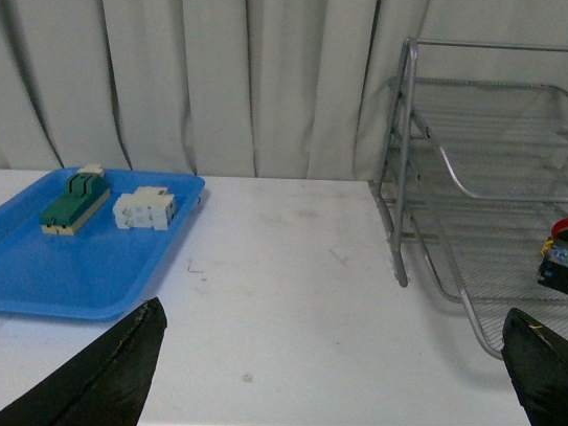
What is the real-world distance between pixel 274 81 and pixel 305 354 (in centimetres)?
40.6

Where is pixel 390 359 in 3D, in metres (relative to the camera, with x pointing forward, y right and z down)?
(0.406, 0.105, 0.144)

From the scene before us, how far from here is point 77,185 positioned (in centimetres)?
60.6

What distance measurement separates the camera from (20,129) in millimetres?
679

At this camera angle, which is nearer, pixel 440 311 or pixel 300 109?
pixel 440 311

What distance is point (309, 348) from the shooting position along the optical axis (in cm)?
41.7

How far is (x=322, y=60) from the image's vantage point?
61.2 centimetres

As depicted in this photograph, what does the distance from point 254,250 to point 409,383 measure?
0.256 m

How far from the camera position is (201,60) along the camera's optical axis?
2.015ft

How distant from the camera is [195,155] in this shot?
2.352 feet

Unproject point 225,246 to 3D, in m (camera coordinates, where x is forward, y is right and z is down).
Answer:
(0.564, -0.079, 0.045)

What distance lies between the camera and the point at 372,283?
1.649 ft

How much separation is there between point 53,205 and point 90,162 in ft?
0.530

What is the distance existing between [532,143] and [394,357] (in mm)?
468

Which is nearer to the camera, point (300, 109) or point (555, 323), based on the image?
point (555, 323)

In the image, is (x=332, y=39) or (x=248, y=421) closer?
(x=248, y=421)

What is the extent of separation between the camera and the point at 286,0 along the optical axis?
57.0 centimetres

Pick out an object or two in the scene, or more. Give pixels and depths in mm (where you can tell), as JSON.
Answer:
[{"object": "blue tray", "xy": [18, 274]}, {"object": "table", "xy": [290, 263], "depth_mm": 534}]
